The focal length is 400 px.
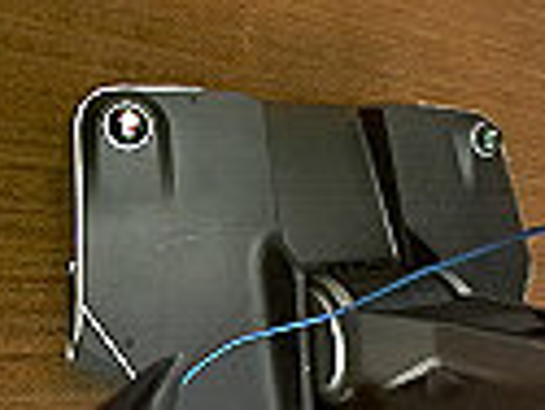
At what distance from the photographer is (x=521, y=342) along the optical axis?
27.2 cm

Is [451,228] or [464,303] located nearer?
[464,303]

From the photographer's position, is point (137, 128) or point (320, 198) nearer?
point (137, 128)

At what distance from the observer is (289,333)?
16.67 inches

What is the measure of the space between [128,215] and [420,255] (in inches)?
15.06

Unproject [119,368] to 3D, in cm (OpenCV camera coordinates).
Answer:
(-15.3, 16.4, 38.4)

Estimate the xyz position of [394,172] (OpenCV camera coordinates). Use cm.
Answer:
(16.9, -4.6, 57.0)

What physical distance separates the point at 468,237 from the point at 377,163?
0.555 ft

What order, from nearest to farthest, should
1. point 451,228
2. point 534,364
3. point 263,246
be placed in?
1. point 534,364
2. point 263,246
3. point 451,228

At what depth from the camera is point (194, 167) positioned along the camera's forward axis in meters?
0.46

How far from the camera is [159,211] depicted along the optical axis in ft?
1.41

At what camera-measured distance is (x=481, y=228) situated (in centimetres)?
61.3

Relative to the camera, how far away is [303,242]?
0.51m

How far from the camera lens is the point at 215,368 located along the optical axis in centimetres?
40.7

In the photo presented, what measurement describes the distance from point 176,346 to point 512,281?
1.665 feet

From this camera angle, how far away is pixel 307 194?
54.1 centimetres

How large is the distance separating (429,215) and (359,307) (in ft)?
0.81
